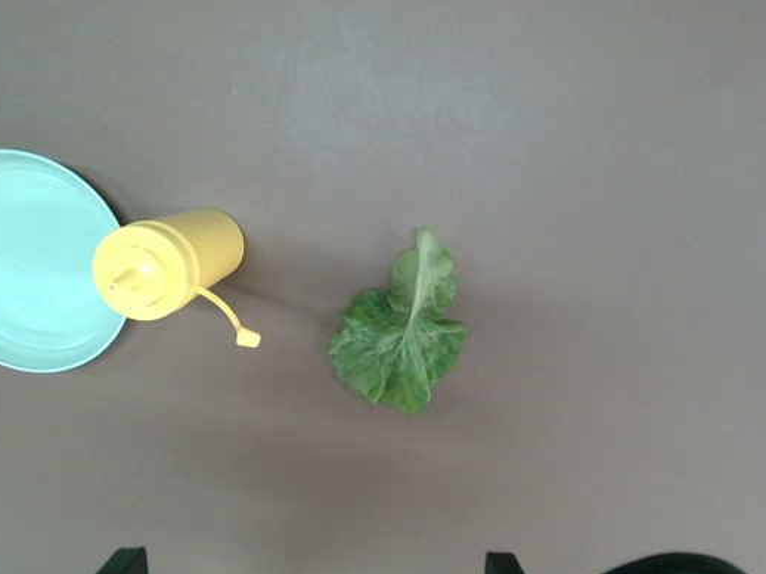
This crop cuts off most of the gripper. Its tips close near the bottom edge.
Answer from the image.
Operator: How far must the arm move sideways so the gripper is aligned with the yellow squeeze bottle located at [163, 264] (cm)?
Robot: Estimate: 11.0 cm to the left.
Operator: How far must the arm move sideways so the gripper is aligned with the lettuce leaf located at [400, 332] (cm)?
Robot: Estimate: 5.2 cm to the right.
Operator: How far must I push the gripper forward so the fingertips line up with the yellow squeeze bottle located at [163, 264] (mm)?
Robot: Approx. 207 mm.
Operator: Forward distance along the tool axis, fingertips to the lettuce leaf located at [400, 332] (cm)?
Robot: Around 36.3 cm to go.
